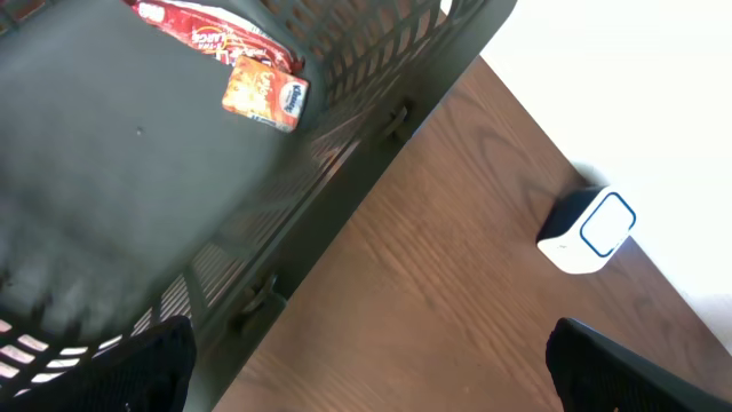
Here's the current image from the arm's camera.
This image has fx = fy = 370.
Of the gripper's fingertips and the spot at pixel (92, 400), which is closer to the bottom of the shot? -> the spot at pixel (92, 400)
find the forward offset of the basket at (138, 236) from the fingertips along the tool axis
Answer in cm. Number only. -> 22.2
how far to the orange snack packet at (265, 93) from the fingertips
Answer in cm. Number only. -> 32.2
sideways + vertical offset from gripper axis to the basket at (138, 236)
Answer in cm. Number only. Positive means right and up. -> (-21.2, -10.2)
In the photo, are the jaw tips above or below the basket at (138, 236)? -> below
